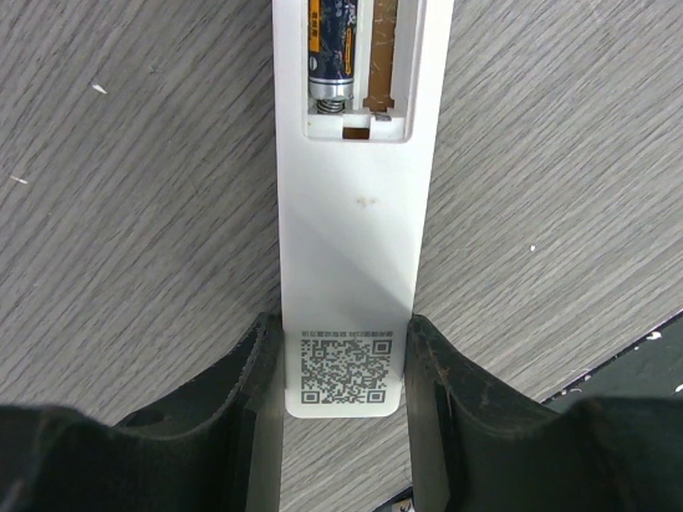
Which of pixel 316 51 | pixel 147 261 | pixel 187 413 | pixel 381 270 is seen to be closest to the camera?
pixel 187 413

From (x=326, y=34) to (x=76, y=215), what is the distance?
0.085m

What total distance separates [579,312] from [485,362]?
35mm

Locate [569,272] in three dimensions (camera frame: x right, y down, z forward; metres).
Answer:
(0.071, 0.005, 0.149)

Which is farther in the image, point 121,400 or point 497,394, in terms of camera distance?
point 121,400

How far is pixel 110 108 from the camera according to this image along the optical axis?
0.122 metres

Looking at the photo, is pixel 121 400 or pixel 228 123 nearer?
pixel 228 123

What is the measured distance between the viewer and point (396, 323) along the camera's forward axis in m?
0.131

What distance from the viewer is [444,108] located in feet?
0.407

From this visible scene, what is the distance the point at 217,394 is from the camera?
0.281 ft

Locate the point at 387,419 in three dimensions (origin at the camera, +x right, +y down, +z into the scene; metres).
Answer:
(0.017, 0.060, 0.178)

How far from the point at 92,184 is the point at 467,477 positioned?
4.61 inches

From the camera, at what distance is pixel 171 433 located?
0.063m

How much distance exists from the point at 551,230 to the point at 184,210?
0.345ft

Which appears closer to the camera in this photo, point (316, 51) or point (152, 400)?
point (316, 51)

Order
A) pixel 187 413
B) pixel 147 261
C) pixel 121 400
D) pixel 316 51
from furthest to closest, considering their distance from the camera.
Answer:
pixel 121 400 > pixel 147 261 > pixel 316 51 > pixel 187 413

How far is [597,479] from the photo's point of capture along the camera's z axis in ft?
0.121

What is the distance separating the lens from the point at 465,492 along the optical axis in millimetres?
66

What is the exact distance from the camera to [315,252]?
12.0 centimetres

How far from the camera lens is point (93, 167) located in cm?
12.9

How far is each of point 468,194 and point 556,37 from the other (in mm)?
44

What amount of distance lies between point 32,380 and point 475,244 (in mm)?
150

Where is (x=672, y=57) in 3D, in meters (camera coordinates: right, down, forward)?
(0.083, -0.050, 0.119)
